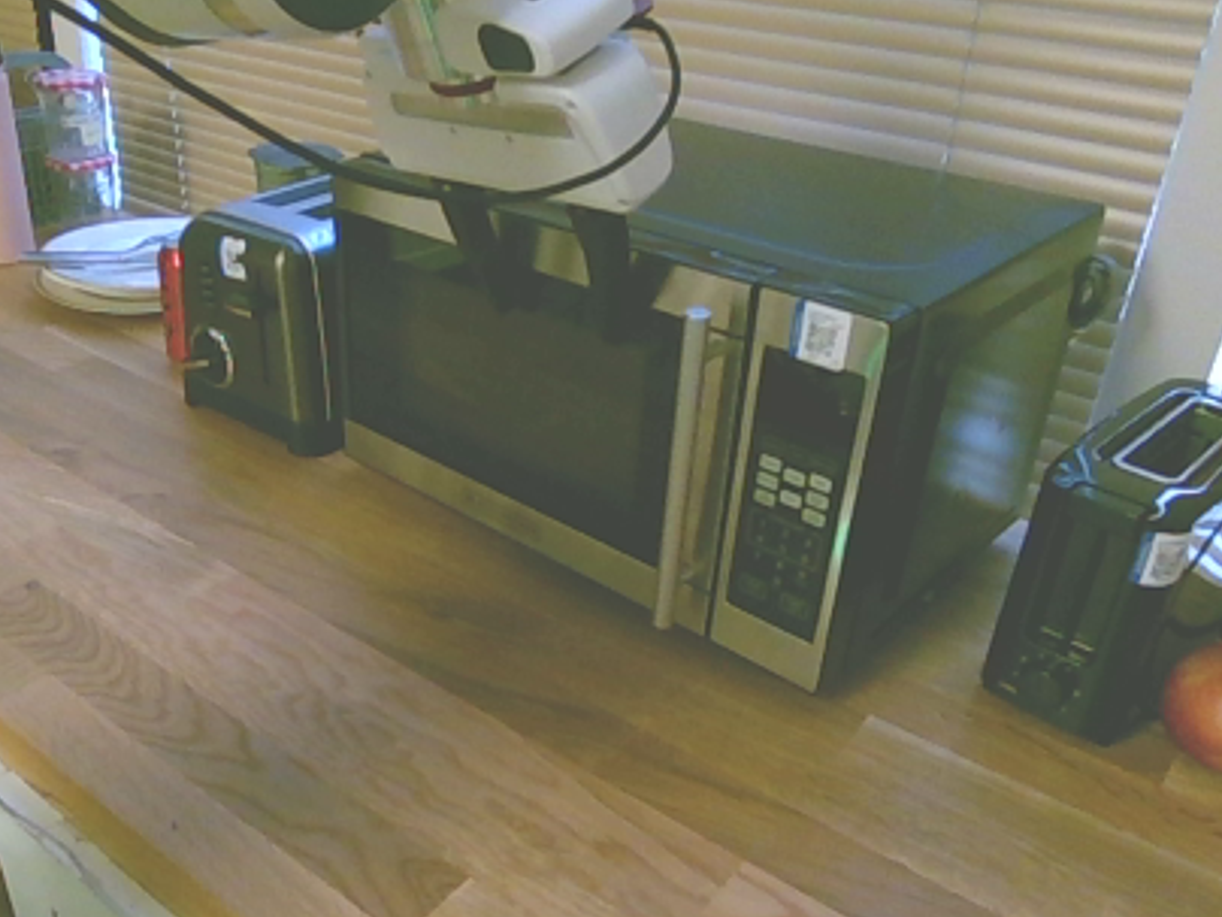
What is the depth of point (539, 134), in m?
0.61
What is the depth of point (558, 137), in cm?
59.7
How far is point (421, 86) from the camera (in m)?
0.65
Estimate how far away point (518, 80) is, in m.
0.57
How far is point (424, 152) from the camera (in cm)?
69.4
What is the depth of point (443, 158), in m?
0.68
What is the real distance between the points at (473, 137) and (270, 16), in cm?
16.9
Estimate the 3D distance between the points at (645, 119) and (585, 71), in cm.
3.9
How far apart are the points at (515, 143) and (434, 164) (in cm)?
8.3
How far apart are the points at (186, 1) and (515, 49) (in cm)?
15.1
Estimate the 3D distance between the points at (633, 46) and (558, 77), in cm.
4.2
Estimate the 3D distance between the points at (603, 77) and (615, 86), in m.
0.007
